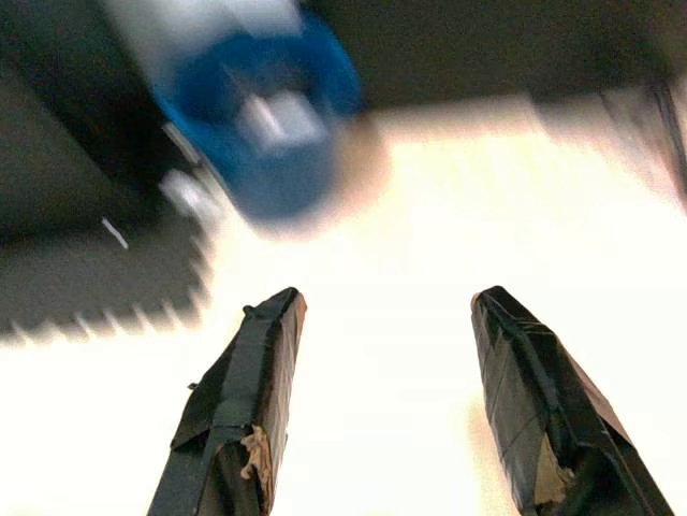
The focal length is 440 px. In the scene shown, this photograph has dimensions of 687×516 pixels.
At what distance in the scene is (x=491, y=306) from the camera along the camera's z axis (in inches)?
3.71

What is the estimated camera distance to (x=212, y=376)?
0.239 feet

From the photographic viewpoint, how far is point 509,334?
0.082 m

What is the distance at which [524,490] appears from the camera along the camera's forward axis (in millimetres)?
76

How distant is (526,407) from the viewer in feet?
0.241

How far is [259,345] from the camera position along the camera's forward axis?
0.253 ft

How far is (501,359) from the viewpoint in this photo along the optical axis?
0.085 metres

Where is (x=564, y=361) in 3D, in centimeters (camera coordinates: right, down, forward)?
(3.7, 1.9, 7.4)

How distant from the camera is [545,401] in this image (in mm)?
68

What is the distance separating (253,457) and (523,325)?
0.054 m

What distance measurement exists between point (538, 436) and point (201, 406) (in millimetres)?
54

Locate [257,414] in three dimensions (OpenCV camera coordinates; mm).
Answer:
(-13, 25, 66)

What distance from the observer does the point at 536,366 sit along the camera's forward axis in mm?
73

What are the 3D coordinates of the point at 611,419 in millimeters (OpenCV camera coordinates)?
(41, 26, 66)
